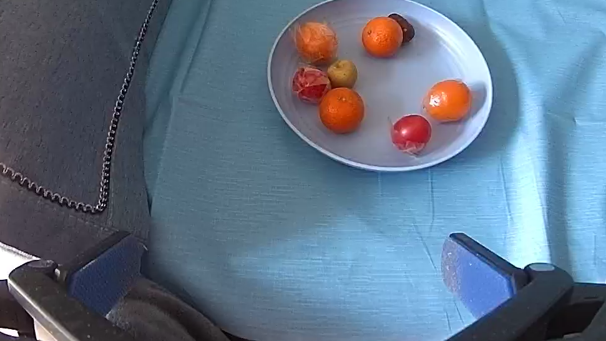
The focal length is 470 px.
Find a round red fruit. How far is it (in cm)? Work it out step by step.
Location: (412, 131)
Edge pixels: (397, 147), (425, 118)
Apparent size = sqrt((425 - 397)**2 + (147 - 118)**2) = 40 px
Physical size ~ 3.2 cm
Depth = focal length * physical size / apparent size = 470 * 3.2 / 40 = 37.6 cm
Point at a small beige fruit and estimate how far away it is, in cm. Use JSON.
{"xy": [343, 75], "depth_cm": 39.8}
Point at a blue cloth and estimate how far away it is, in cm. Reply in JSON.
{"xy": [596, 168], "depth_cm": 35.7}
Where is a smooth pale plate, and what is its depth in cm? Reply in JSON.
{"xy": [392, 86], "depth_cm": 41.0}
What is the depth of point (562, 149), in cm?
36.7
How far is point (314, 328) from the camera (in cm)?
30.9
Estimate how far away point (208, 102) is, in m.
0.399
